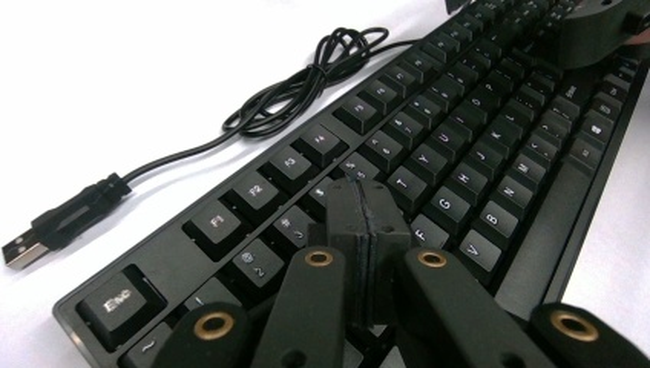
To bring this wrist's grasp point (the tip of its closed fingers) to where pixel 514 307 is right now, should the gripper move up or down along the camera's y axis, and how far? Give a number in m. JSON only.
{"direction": "down", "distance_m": 0.035}

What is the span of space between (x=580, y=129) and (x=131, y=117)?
0.24 m

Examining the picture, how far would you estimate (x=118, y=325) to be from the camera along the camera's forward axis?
9.7 cm

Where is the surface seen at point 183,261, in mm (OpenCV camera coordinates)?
(-49, 26, 114)

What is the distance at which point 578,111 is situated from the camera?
19.0cm

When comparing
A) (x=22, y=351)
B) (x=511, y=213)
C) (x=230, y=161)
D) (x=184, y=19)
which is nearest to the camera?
(x=22, y=351)

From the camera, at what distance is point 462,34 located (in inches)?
8.54

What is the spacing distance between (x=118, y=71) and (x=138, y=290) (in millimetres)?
143

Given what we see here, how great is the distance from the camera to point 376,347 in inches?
3.87

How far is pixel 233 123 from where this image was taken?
0.18 m

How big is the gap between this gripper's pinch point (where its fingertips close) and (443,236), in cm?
4.2

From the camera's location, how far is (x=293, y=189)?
0.14 m

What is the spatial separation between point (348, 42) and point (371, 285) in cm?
19.2

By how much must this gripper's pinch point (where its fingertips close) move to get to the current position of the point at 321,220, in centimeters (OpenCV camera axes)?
(-1.1, 0.6, 1.6)

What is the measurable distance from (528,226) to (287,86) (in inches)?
5.45

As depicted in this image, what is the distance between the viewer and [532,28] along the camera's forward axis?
0.24 m

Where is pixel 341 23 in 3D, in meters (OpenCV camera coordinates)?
(0.012, -0.120, 0.248)

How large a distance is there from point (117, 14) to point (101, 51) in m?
0.04

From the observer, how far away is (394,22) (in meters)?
0.26

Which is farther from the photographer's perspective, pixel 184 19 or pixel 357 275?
pixel 184 19

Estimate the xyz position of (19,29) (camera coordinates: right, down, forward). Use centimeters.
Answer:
(-18.4, -9.3, 19.9)

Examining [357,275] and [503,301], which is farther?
[503,301]

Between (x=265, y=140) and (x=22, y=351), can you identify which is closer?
(x=22, y=351)

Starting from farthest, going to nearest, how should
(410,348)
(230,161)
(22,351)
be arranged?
(230,161) → (22,351) → (410,348)

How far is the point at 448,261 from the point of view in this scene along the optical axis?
7.0 centimetres

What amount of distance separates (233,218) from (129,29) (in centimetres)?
17.2

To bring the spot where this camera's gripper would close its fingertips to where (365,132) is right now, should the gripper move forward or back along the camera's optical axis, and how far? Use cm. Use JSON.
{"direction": "forward", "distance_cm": 4.7}
